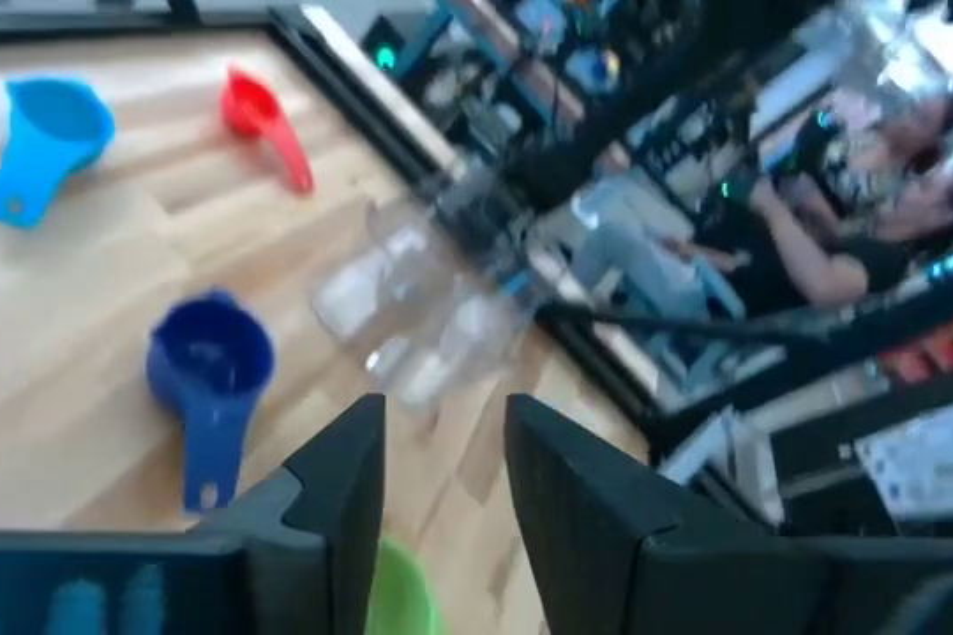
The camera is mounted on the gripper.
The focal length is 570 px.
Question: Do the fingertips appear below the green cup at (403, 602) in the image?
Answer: No

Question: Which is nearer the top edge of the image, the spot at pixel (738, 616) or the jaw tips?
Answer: The jaw tips

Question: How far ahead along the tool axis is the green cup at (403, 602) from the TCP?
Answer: About 168 mm

